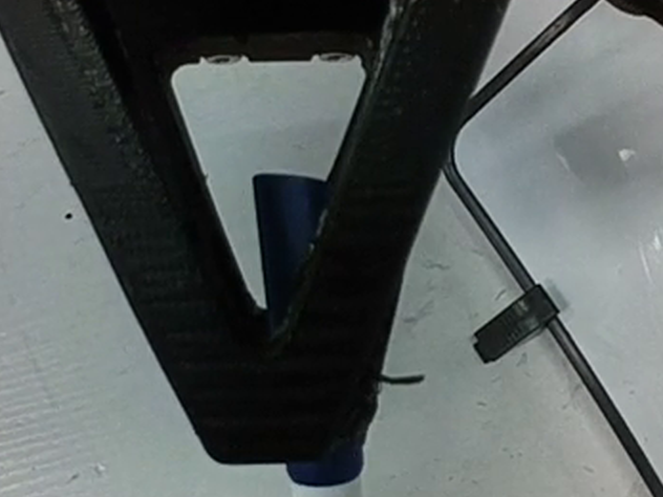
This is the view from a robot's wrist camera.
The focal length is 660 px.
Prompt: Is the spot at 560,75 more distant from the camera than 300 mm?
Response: nope

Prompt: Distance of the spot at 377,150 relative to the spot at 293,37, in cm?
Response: about 3.2 cm

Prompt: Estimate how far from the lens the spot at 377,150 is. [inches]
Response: about 2.6 in

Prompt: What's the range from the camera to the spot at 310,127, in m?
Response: about 0.281 m

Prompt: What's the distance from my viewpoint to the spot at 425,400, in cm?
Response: about 23.8 cm

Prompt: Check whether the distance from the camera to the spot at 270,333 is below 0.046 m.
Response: nope

